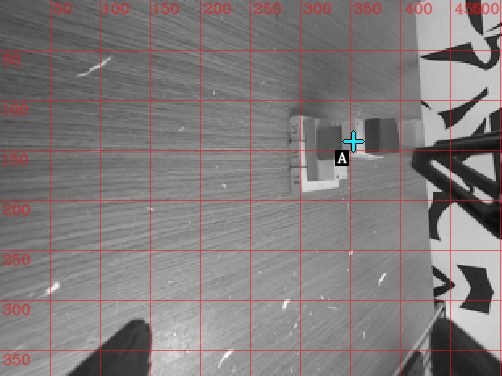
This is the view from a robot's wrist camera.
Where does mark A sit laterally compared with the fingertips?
Right: 0.063 m.

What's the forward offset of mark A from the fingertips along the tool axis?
0.183 m.

